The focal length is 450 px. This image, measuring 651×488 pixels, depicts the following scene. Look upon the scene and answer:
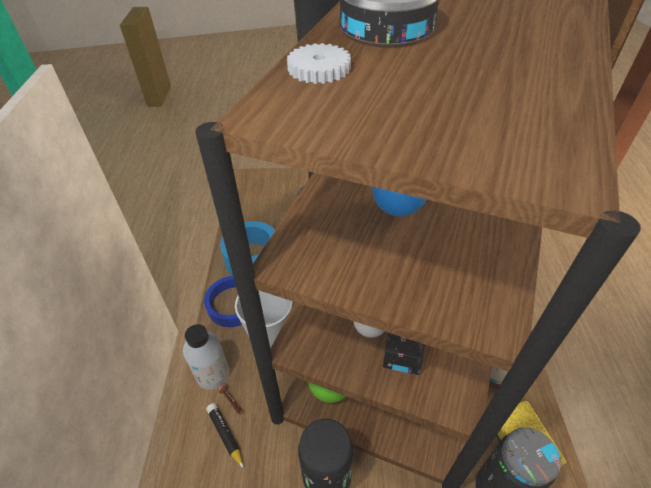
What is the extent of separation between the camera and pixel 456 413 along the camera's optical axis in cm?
48.6

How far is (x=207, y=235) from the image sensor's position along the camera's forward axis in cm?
191.6

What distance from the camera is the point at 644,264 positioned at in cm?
176.8

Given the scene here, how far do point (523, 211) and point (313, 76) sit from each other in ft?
0.60

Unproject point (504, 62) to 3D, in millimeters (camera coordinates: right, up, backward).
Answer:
(143, 145, -362)

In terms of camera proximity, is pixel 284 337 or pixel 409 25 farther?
pixel 284 337

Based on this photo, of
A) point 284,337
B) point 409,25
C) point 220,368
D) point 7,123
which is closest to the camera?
point 409,25

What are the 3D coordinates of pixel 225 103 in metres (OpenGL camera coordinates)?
(-0.581, 0.819, -2.642)

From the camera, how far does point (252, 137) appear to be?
0.30 m

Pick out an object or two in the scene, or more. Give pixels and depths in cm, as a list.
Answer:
- jar [521,462]: 48.3 cm
- gear [319,63]: 34.6 cm
- bolt [229,398]: 67.0 cm
- bottle [205,357]: 63.0 cm

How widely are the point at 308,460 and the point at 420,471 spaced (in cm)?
18.2

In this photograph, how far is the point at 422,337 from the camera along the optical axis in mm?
378

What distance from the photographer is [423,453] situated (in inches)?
23.94

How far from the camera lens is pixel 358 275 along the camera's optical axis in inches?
16.41

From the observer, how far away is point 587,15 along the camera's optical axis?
0.42 m

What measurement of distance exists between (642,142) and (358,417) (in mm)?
2419

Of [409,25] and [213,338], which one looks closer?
[409,25]

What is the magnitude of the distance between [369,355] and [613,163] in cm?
34.1
